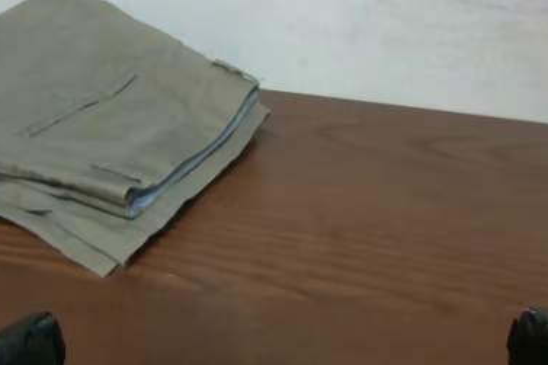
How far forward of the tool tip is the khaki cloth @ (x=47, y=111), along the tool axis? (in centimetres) The khaki cloth @ (x=47, y=111) is 30.1 centimetres ahead.
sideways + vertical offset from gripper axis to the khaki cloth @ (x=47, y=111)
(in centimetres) It's 20.1 centimetres left and 5.7 centimetres down in the gripper's frame.
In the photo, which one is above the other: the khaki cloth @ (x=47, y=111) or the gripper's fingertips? The khaki cloth @ (x=47, y=111) appears above the gripper's fingertips in the photo.
